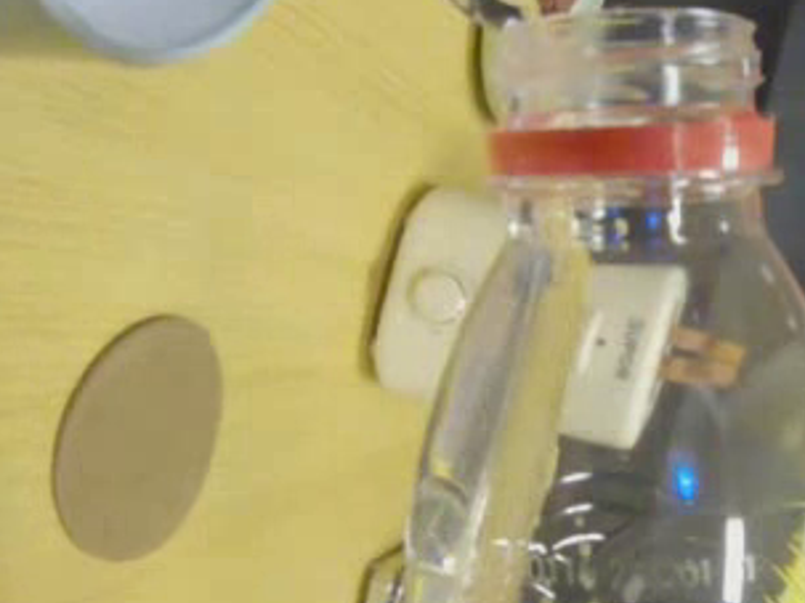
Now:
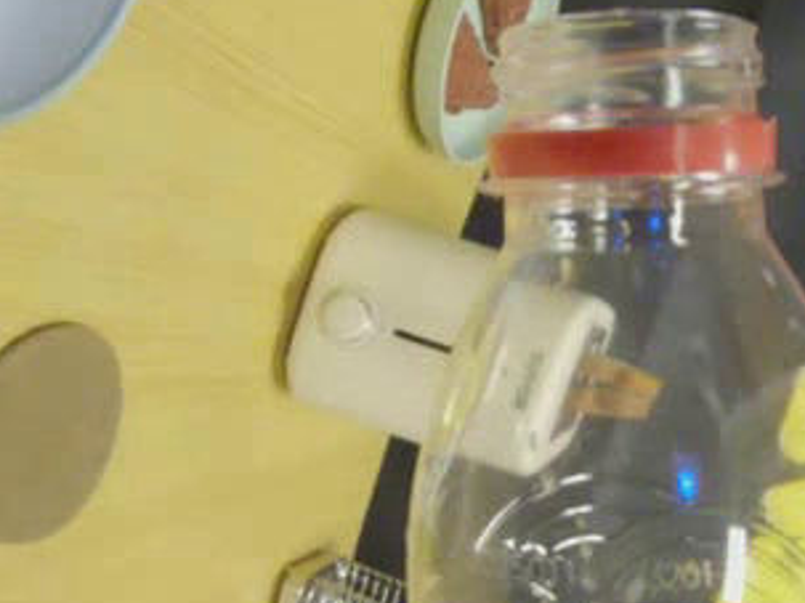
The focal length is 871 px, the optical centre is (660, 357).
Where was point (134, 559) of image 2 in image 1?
[236, 561]
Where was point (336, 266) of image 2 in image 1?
[420, 247]
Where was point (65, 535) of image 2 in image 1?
[168, 548]
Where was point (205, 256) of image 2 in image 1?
[296, 240]
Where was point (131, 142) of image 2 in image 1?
[222, 121]
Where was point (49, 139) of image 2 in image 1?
[141, 118]
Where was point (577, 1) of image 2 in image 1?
out of view
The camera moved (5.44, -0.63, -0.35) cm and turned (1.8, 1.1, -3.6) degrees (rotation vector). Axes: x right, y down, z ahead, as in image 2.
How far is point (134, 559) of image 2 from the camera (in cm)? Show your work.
Match in image 1: (236, 561)
Lens distortion: too large to triangulate
Estimated depth ≈ 43.9 cm
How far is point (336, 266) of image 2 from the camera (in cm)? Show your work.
Match in image 1: (420, 247)
Lens distortion: too large to triangulate
Estimated depth ≈ 51.6 cm
